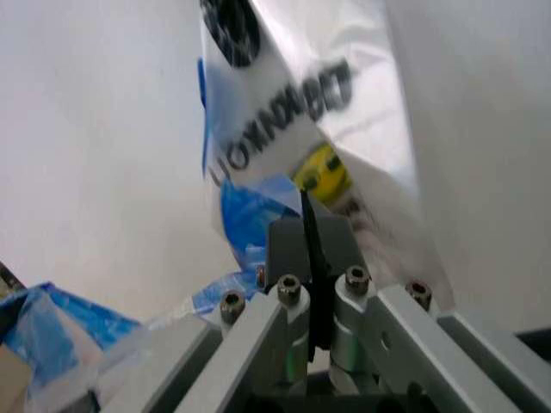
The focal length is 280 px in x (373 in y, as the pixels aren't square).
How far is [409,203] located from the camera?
248 mm

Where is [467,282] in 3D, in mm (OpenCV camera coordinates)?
(281, 80, 397)

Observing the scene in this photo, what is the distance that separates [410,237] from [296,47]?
0.588 feet

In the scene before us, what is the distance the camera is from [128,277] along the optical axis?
585mm

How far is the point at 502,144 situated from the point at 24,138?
2.350 feet

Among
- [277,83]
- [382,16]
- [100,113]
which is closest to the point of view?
[382,16]

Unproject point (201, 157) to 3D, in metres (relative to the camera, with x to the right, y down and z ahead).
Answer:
(-0.105, -0.057, 0.414)

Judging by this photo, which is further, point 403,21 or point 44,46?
point 44,46

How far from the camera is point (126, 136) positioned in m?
0.431

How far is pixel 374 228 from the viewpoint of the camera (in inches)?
14.35

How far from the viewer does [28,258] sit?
0.650 m

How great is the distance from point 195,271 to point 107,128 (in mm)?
234

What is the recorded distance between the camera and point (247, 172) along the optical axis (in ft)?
1.169

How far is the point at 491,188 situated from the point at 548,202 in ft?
0.207

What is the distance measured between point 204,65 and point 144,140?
0.159m

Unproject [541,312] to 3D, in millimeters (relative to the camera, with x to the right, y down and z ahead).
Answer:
(381, 110, 390)

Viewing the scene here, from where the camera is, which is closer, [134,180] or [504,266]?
[504,266]

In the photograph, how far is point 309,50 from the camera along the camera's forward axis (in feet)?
0.904

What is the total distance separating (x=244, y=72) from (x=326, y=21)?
0.107m

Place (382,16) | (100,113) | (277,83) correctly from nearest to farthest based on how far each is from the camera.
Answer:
1. (382,16)
2. (277,83)
3. (100,113)

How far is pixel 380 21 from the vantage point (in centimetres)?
25.1

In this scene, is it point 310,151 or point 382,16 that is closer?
point 382,16

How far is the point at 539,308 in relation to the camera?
1.270 ft
